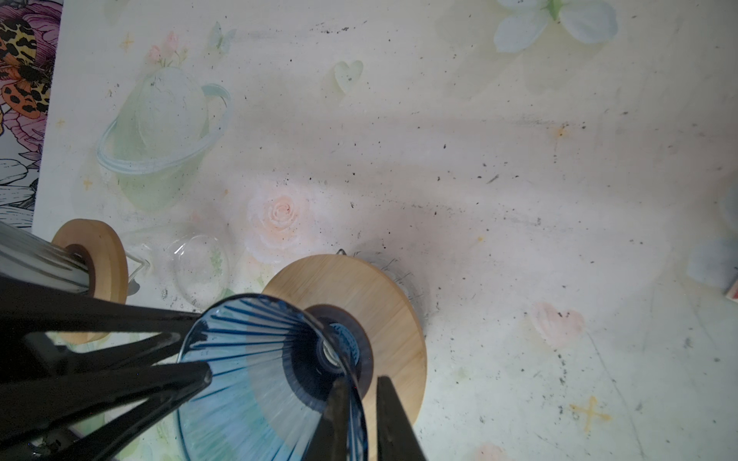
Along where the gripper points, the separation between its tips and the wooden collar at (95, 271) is 121 millimetres.
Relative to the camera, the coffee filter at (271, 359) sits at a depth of 152 millimetres.
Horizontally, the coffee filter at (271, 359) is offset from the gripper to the left.
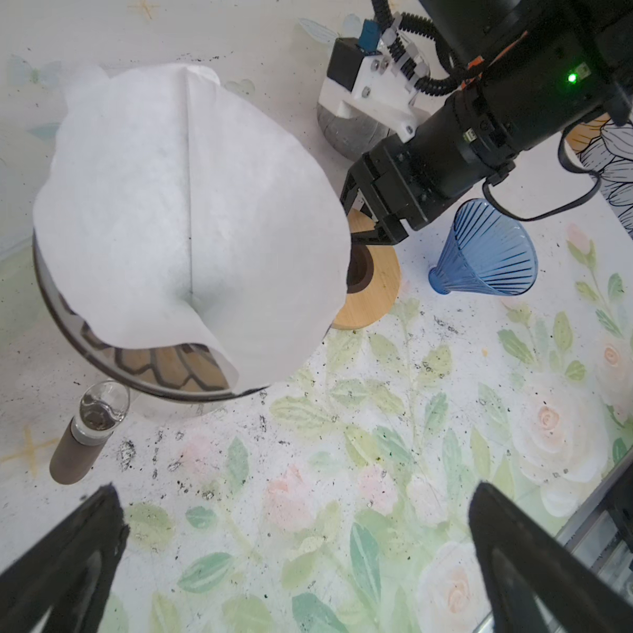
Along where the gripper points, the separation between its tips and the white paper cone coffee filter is 105 millimetres.
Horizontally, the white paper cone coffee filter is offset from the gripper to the left.
